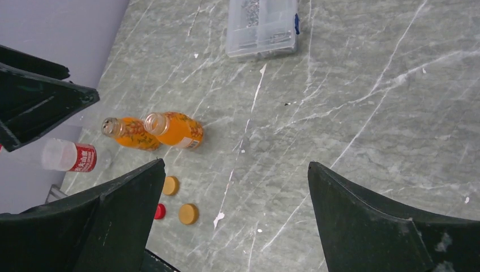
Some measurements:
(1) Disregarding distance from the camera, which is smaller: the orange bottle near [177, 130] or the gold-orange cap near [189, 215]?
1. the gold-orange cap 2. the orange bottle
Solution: 1
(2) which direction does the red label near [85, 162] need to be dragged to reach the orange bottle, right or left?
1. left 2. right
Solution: 2
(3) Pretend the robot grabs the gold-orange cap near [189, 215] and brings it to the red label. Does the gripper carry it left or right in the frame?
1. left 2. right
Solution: 1
